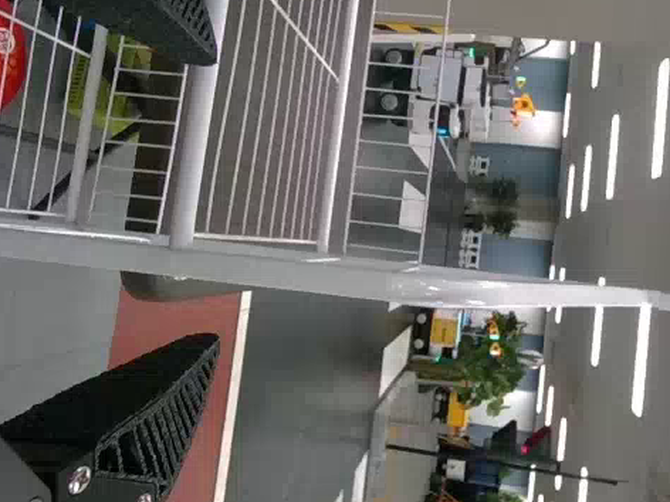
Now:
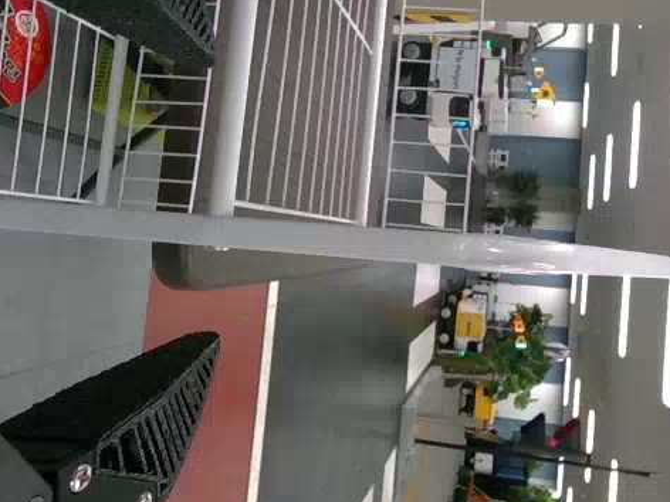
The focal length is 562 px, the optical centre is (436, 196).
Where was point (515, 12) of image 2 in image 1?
[495, 26]
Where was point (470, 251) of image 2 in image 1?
[408, 290]
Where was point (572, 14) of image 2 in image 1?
[550, 31]
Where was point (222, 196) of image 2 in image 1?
[184, 230]
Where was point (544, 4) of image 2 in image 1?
[522, 21]
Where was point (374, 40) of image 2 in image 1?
[341, 69]
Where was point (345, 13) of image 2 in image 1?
[311, 48]
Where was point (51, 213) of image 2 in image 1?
[21, 241]
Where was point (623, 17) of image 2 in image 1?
[599, 36]
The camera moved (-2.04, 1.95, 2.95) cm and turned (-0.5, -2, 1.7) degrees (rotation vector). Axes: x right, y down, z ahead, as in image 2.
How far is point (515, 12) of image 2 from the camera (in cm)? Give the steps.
Same point in image 1: (495, 26)
Lens distortion: small
With the camera's turn undone = (495, 26) rotated by (0.5, 2, -1.7) degrees = (510, 18)
Shift in y = 18 - 12 = 6 px, too small to triangulate
Estimated depth ≈ 224.1 cm
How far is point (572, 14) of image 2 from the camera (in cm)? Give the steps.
Same point in image 1: (550, 31)
Lens distortion: small
With the camera's turn undone = (550, 31) rotated by (0.5, 2, -1.7) degrees = (566, 21)
Shift in y = 21 - 14 = 7 px, too small to triangulate
Estimated depth ≈ 220.8 cm
